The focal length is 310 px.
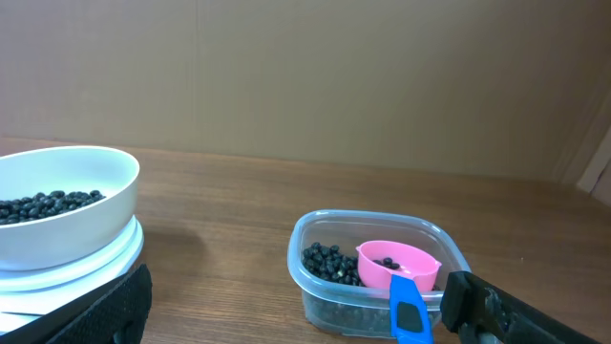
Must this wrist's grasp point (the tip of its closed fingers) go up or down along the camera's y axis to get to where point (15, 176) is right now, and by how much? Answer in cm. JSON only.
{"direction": "up", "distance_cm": 2.9}

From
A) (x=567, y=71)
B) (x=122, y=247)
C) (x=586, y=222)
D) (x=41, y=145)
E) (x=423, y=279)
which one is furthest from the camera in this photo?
(x=41, y=145)

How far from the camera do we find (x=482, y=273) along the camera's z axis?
37.3 centimetres

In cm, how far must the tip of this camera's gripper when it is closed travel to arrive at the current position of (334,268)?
23.0

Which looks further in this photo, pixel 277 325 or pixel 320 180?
pixel 320 180

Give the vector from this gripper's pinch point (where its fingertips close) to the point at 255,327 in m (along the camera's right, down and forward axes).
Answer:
(-0.043, 0.110, 0.192)

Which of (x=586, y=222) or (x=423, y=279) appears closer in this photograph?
(x=423, y=279)

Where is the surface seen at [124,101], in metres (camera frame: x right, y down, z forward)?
(-0.348, -0.136, 0.603)

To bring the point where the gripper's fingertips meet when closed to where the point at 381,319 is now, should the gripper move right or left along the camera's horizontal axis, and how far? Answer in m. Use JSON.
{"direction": "right", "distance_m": 0.065}

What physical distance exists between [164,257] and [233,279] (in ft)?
0.29

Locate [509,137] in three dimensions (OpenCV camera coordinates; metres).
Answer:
(0.405, -0.067, 0.600)

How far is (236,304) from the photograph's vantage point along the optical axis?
30.8cm

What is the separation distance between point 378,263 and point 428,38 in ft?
1.35

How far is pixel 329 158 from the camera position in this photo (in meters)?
0.64

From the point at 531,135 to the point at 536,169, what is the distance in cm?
8.0

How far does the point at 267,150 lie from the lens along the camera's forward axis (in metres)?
0.63

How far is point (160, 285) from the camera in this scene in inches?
12.65

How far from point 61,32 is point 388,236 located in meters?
0.65

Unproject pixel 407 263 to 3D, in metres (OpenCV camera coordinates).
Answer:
(0.109, 0.095, 0.319)

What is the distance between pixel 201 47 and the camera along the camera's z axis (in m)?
0.55

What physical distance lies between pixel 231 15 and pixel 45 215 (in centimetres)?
40.4

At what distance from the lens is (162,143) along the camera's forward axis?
2.093 ft

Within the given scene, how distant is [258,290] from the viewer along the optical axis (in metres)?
0.33

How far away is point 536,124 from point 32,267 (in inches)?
30.41

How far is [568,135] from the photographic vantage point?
1.947 ft

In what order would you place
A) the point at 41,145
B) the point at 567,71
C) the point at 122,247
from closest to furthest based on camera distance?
the point at 122,247 → the point at 567,71 → the point at 41,145

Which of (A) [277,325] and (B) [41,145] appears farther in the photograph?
(B) [41,145]
